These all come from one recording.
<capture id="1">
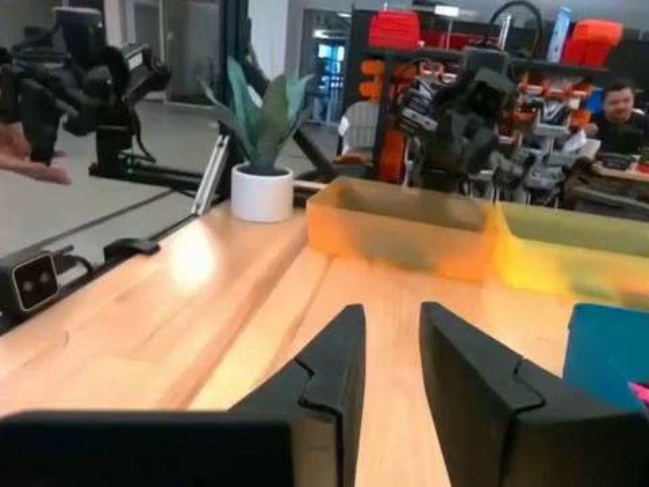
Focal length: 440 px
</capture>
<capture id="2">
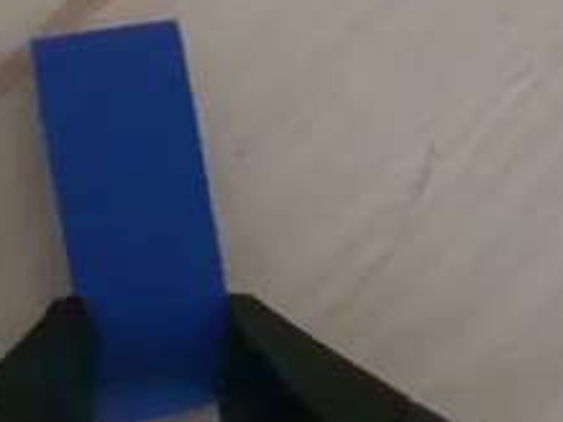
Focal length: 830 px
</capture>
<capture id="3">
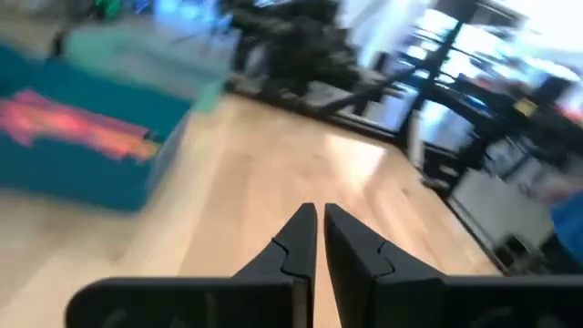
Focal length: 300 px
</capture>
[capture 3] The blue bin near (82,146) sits 0.24 m from the camera.
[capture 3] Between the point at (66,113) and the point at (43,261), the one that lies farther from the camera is the point at (66,113).
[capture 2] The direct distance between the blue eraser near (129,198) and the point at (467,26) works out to 0.05 m.
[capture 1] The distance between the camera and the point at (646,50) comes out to 3.33 m.
